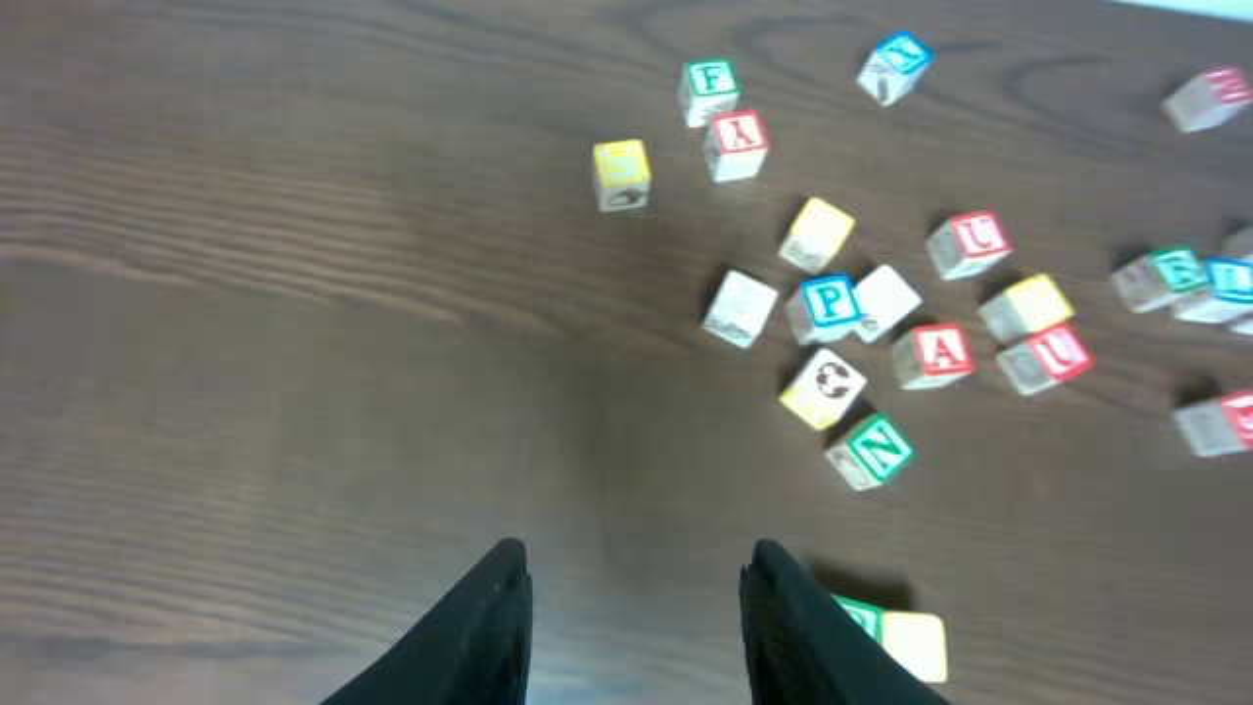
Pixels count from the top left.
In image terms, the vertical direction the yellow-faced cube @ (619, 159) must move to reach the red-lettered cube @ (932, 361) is down.
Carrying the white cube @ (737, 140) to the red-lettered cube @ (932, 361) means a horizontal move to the right in the frame.
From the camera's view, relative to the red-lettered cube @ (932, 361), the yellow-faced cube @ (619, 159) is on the left.
